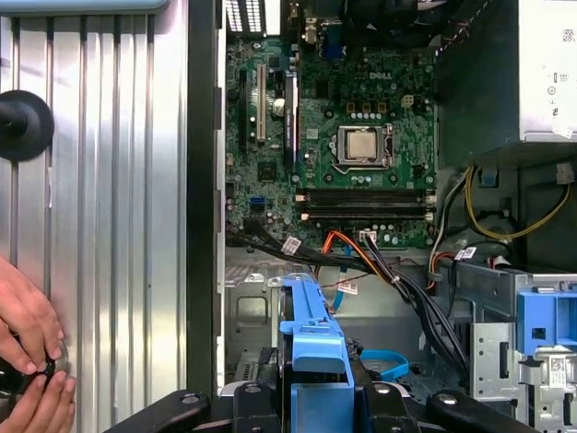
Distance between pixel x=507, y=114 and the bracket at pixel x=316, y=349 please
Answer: They're about 0.279 m apart.
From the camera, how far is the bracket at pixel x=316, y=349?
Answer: Approximately 0.130 m.
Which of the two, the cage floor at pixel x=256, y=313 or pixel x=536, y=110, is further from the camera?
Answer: That would be the cage floor at pixel x=256, y=313.
